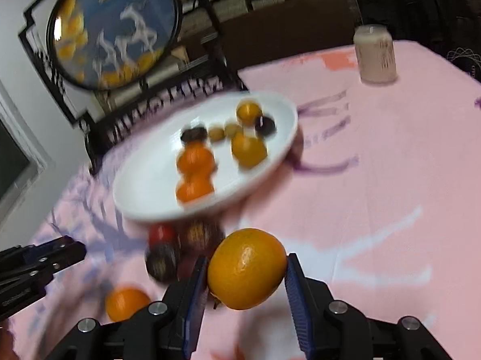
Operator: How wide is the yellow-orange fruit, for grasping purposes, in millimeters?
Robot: roughly 33 millimeters
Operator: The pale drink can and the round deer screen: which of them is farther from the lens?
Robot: the round deer screen
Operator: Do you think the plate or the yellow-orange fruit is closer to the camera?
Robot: the yellow-orange fruit
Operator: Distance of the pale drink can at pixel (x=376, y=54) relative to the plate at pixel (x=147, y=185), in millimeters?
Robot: roughly 387 millimeters
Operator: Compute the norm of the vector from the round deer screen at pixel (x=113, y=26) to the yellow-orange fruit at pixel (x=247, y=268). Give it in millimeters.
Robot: roughly 539 millimeters
